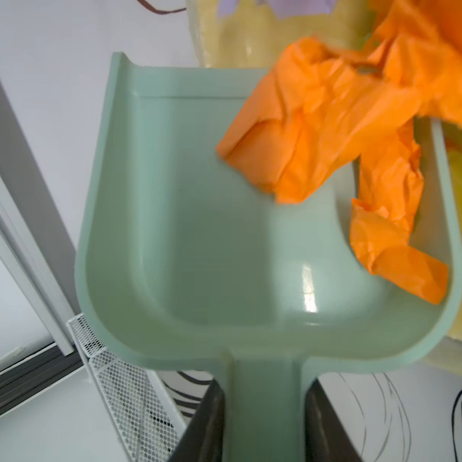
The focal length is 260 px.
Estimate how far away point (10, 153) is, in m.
0.236
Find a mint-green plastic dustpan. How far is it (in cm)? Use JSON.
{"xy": [223, 283], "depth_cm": 11.7}
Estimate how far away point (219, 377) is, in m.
0.077
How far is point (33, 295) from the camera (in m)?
0.276
